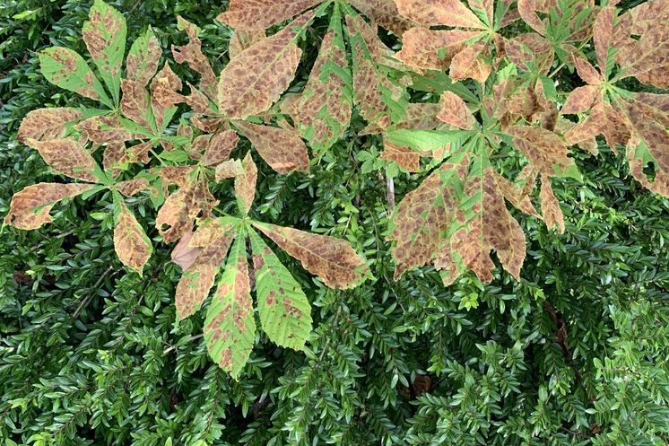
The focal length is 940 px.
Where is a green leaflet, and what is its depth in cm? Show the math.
Location: (231, 314)
Edge pixels: (228, 372), (238, 236)
Apparent size = √((238 − 228)² + (372 − 236)²) = 136 px
True size ≈ 11.4 cm
Depth = focal length × true size ÷ apparent size = 940 × 11.4 ÷ 136 = 78.8 cm
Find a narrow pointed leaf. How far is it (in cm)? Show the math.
Location: (280, 299)
Edge pixels: (253, 233), (299, 350)
Apparent size = √((299 − 253)² + (350 − 233)²) = 126 px
True size ≈ 10.5 cm
Depth = focal length × true size ÷ apparent size = 940 × 10.5 ÷ 126 = 78.3 cm
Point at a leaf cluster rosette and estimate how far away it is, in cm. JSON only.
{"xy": [375, 63], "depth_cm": 79.2}
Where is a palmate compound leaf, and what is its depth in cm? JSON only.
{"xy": [647, 65], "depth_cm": 69.2}
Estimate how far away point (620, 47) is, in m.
0.694
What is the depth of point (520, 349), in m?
0.955
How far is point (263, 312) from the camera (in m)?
0.785
